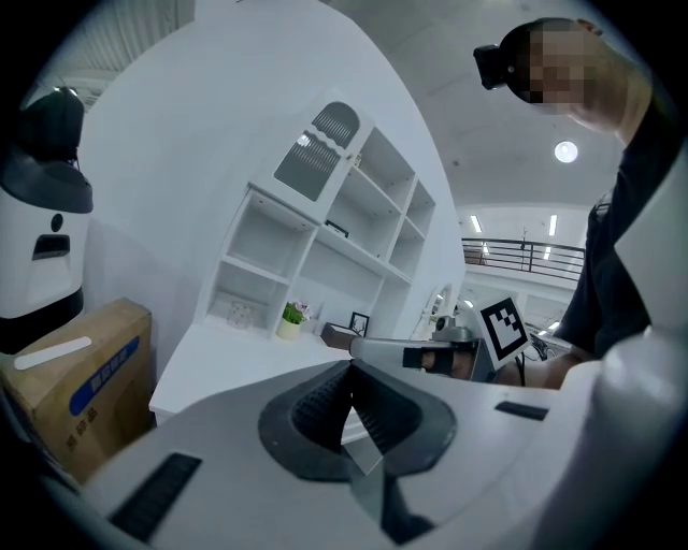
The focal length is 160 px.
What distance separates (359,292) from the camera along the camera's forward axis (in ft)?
3.566

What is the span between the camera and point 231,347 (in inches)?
17.05

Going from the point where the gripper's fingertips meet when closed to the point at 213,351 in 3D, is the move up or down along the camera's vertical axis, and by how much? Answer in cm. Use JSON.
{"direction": "down", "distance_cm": 16.7}

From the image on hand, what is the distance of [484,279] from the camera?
3314 millimetres

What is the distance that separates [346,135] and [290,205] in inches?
16.74

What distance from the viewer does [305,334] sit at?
2.745 feet

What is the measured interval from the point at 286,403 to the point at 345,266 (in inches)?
37.36

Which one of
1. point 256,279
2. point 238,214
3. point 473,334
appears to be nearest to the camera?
point 473,334

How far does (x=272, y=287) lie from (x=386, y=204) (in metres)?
0.744

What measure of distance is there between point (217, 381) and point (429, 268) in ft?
5.596

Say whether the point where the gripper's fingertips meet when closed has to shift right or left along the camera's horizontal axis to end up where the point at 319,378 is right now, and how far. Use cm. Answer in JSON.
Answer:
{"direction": "left", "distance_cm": 2.2}

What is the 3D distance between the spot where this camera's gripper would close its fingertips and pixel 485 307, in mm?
132

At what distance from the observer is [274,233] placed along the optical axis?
74.0cm

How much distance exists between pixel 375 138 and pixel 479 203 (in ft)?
17.660

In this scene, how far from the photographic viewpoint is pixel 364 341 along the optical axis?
0.165 metres

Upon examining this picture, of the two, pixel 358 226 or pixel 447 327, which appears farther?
pixel 358 226

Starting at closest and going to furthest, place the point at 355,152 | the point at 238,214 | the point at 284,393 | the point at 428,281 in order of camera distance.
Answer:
the point at 284,393 < the point at 238,214 < the point at 355,152 < the point at 428,281

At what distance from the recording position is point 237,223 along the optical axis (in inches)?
18.55

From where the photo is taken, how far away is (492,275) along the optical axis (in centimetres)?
315.8

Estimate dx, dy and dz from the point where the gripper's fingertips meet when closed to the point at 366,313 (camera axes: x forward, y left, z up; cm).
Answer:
(103.6, -14.4, -21.8)

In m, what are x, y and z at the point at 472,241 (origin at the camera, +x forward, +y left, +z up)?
(3.976, -3.723, 1.010)

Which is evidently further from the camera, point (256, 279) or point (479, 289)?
point (479, 289)

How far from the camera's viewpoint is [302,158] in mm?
518

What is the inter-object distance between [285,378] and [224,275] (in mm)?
771

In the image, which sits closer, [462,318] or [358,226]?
[462,318]

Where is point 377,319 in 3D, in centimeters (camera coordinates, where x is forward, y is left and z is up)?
(109.4, -22.9, -30.7)

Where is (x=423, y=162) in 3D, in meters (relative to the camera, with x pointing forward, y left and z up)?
(1.229, -0.717, 1.041)
